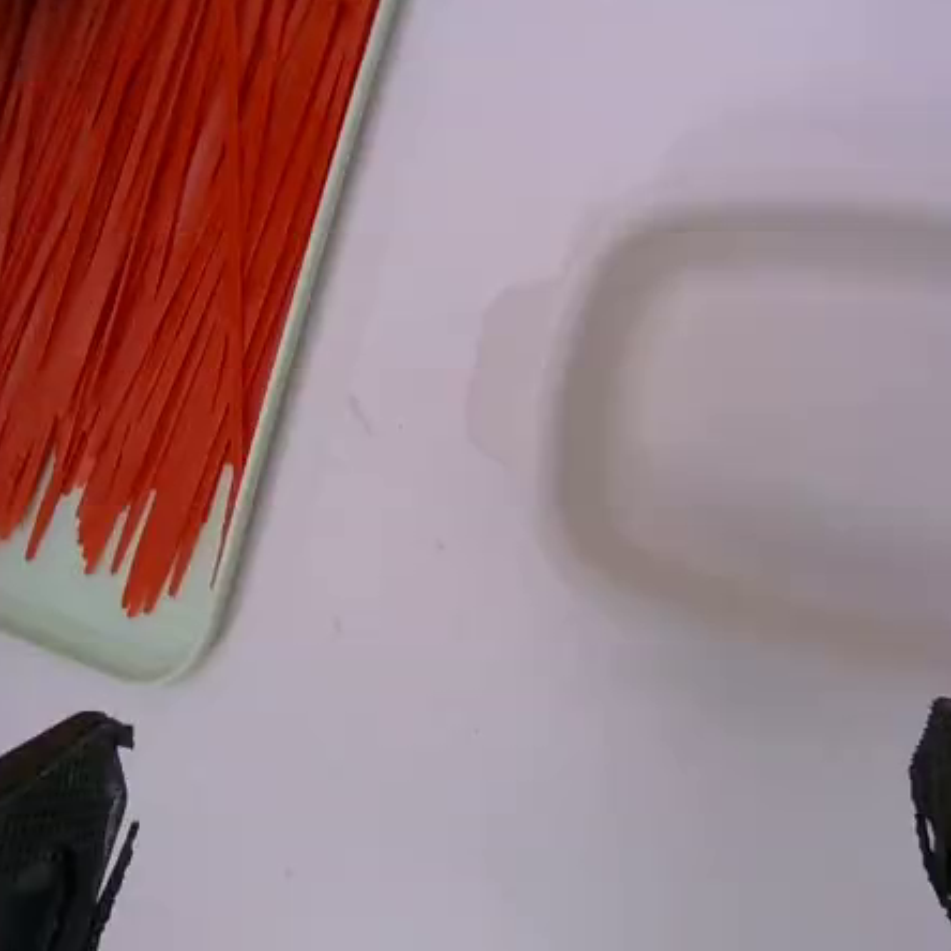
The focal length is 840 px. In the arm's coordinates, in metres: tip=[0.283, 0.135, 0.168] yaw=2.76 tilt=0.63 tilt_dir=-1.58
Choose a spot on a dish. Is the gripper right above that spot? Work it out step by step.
Dish: at (859, 440)
Going straight down, the gripper lands at: (677, 619)
Offset right in the image ≈ 0.062 m
Offset up in the image ≈ 0.059 m
Image right, in the arm's axes = (cos(yaw), sin(yaw)) = (cos(2.76), sin(2.76)) = (-0.928, 0.372)
Image up, in the arm's axes = (-sin(yaw), cos(yaw)) = (-0.372, -0.928)
Move = offset right · image right + offset up · image up = 0.062 · (-0.928, 0.372) + 0.059 · (-0.372, -0.928) = (-0.079, -0.032) m
Target = tip + move = (0.283, 0.135) + (-0.079, -0.032) = (0.204, 0.103) m
Length of the move = √((-0.079)² + (-0.032)²) = 0.085 m
Lined up (within 0.02 m)? 0.085 ≥ 0.02, so no
